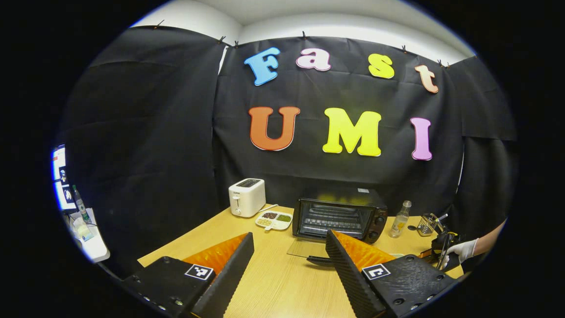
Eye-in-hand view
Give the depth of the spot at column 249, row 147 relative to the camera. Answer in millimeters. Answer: 897 mm.
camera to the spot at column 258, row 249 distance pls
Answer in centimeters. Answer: 43.1 cm.
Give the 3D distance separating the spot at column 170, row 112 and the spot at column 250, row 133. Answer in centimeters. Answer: 48.8 cm.
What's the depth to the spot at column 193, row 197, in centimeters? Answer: 78.1 cm.
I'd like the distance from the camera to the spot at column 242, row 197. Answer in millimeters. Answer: 626 mm.
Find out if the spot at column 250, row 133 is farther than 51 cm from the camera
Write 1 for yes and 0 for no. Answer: 1
